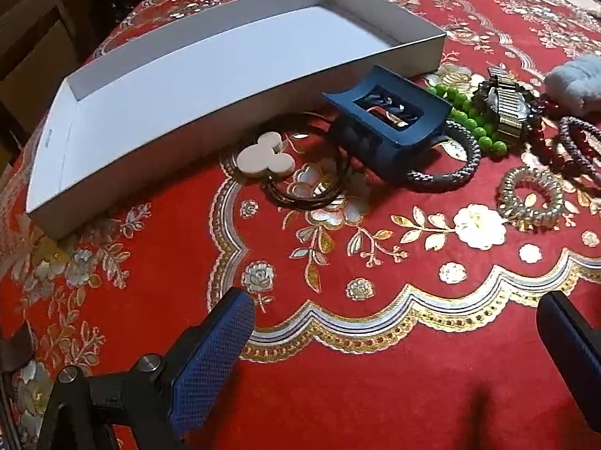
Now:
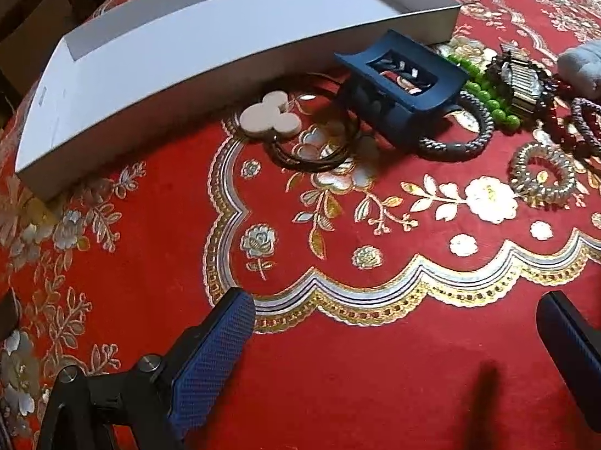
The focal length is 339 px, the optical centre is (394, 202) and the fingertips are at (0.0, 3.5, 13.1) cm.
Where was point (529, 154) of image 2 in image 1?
[516, 179]
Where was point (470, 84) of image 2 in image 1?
[457, 112]
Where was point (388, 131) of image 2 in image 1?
[377, 167]
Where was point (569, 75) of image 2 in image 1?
[557, 94]
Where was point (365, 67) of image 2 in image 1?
[352, 105]
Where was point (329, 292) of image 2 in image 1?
[324, 323]
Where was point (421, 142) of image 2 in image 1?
[409, 175]
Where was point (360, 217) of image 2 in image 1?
[352, 251]
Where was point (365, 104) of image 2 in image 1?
[355, 142]
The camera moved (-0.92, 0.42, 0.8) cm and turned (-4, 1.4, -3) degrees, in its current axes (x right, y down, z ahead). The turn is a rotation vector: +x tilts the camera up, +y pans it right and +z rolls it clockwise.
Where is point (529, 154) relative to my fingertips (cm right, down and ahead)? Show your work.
Same point in image 1: (516, 179)
Lens distortion: too large to triangulate
Estimated depth: about 18.5 cm
Right of the camera: about 7.8 cm
Down from the camera: about -2.8 cm
Offset = (right, down, depth) - fingertips = (7.8, -2.8, 18.5) - (0.0, 3.5, 13.1) = (7.8, -6.3, 5.4) cm
Would closing now pinch that exact spot? no
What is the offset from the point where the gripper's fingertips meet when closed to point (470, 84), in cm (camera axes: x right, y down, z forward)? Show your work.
Same point in image 1: (457, 112)
Lens distortion: too large to triangulate
Estimated depth: about 21.5 cm
Right of the camera: about 5.1 cm
Down from the camera: about -8.0 cm
Offset = (right, down, depth) - fingertips = (5.1, -8.0, 21.5) - (0.0, 3.5, 13.1) = (5.1, -11.5, 8.4) cm
Would closing now pinch that exact spot? no
